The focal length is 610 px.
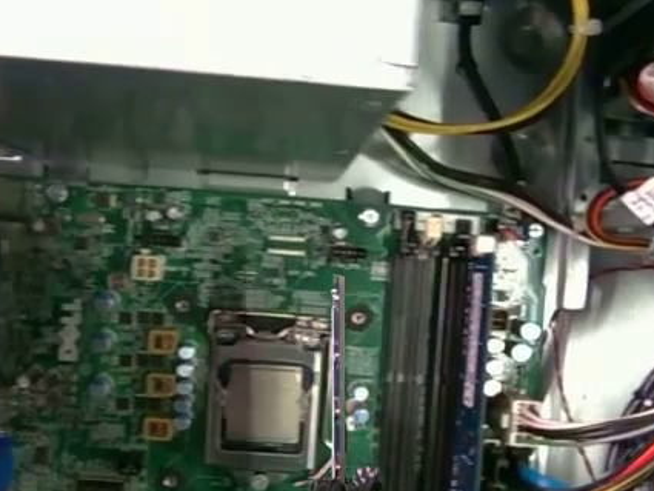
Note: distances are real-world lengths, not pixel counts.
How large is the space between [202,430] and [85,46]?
0.18 metres

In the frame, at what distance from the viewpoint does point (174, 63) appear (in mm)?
118

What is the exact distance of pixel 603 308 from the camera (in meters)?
0.29

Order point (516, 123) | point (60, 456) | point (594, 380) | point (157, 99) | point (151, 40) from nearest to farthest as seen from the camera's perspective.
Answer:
point (151, 40), point (157, 99), point (516, 123), point (60, 456), point (594, 380)

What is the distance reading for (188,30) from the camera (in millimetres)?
118

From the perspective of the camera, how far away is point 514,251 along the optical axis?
0.881 ft

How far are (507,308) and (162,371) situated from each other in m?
0.15

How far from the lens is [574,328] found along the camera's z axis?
0.936 ft

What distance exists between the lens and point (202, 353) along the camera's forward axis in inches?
10.08

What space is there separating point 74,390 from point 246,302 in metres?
0.08

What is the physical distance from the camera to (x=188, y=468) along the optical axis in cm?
25.5

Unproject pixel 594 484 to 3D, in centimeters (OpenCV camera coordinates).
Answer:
(9.7, 8.7, 22.0)

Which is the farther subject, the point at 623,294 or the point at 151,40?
the point at 623,294

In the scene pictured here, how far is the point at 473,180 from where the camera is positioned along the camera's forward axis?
0.26 m

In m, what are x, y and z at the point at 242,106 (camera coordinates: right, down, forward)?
(-0.020, -0.033, 0.145)

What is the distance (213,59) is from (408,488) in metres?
0.21

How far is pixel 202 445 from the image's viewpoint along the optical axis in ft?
0.84

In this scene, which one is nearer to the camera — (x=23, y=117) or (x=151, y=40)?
(x=151, y=40)

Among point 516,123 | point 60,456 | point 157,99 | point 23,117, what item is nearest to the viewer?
point 157,99

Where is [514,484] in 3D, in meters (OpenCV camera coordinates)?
(0.074, 0.094, 0.239)

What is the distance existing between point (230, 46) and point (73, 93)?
0.05 meters

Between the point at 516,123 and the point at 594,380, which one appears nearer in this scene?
the point at 516,123

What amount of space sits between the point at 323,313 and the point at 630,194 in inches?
4.90
